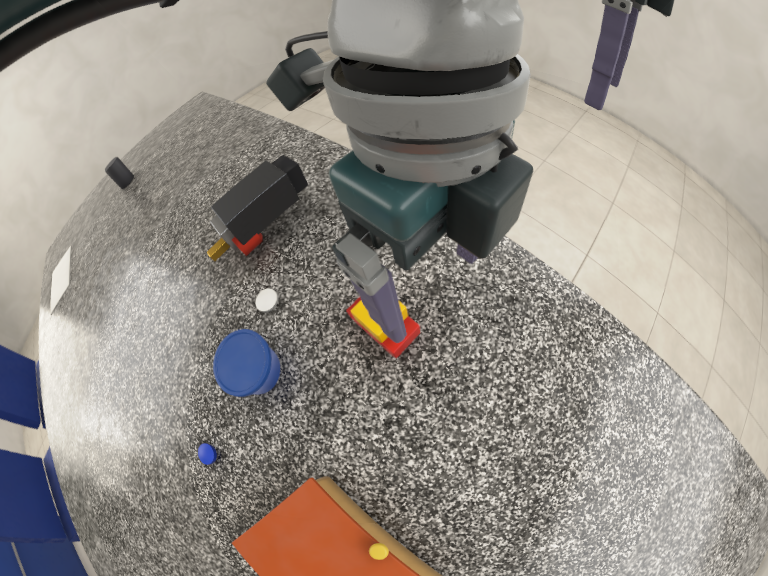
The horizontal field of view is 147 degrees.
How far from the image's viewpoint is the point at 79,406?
421mm

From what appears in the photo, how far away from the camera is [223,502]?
12.68 inches

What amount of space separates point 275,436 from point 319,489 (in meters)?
0.12

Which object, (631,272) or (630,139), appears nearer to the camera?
(631,272)

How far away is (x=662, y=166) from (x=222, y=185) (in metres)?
2.75

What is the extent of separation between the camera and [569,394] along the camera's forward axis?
330 millimetres

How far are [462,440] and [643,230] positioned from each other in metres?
1.77

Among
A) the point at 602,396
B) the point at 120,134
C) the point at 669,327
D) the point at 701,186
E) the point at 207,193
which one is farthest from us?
the point at 120,134

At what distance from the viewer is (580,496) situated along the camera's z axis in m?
0.26

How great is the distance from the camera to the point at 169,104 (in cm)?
216.1

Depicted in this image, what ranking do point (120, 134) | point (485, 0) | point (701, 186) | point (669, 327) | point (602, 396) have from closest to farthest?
point (485, 0)
point (602, 396)
point (669, 327)
point (701, 186)
point (120, 134)

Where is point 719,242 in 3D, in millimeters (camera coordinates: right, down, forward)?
(2338, -317, 1116)

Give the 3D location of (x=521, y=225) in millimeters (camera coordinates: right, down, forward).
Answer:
(697, -317, 1389)

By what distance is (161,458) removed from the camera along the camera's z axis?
0.36 meters

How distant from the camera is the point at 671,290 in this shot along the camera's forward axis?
108.3 cm

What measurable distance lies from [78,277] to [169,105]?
8.951 feet

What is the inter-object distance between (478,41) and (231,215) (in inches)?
18.09

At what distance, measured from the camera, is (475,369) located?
1.212 ft

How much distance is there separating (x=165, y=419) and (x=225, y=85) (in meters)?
3.56

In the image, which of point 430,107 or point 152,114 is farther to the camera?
point 152,114

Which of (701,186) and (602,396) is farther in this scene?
(701,186)

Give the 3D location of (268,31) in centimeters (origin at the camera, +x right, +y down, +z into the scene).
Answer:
(-132.1, -293.3, 235.9)

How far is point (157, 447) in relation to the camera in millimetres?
368
